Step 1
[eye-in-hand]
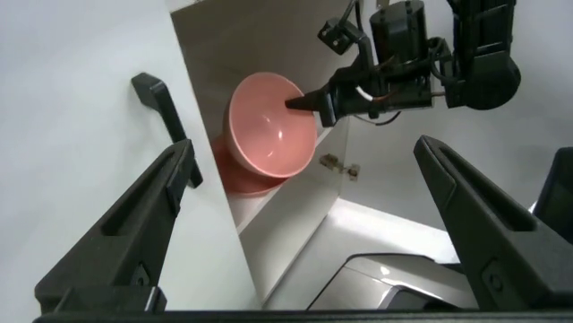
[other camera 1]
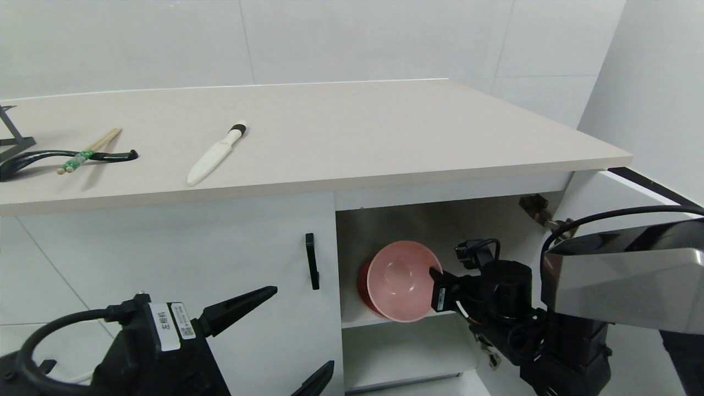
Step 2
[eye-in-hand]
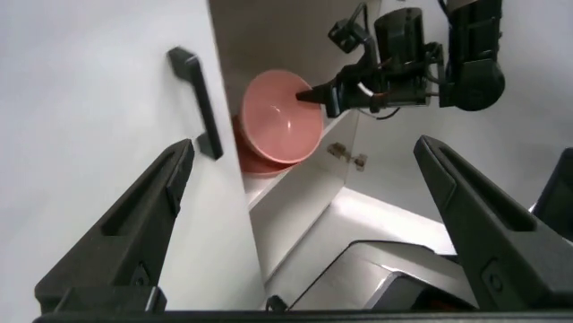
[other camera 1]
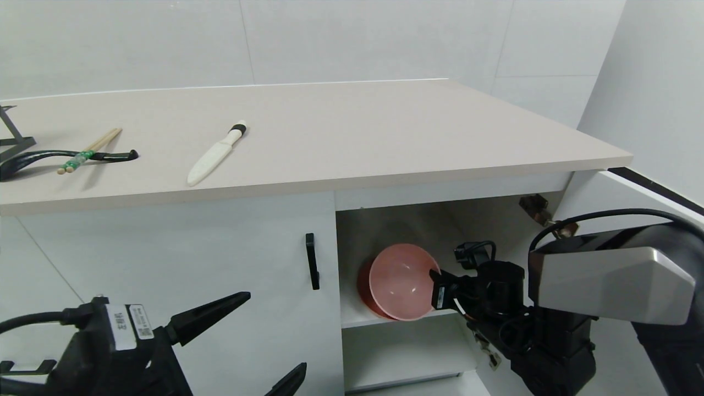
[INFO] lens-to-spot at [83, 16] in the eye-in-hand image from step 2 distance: 16.1 cm
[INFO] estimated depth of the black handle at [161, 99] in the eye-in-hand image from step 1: 20.2 cm
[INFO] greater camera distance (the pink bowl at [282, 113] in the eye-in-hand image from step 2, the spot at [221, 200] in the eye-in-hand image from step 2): the pink bowl at [282, 113] in the eye-in-hand image from step 2
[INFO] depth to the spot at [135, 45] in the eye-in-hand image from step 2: 19.1 cm
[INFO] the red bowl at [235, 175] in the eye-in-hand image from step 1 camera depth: 47.4 cm
